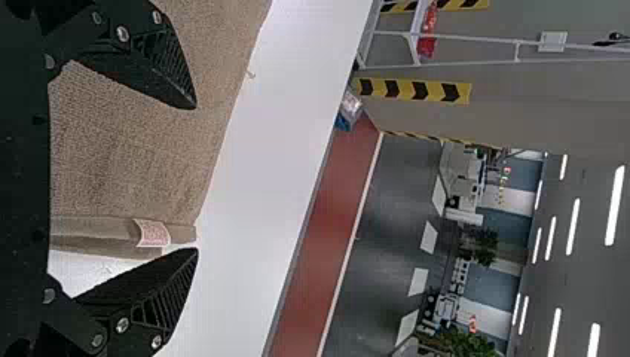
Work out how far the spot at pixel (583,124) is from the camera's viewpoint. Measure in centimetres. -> That's 184.5 cm.
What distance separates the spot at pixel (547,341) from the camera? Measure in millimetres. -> Close to 6886 mm.
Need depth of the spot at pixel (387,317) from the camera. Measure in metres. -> Maybe 4.860 m.
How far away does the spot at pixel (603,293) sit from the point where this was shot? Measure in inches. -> The spot at pixel (603,293) sits about 182.8 in away.
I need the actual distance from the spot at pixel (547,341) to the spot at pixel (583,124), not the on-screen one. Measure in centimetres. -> My estimate is 718.6 cm.
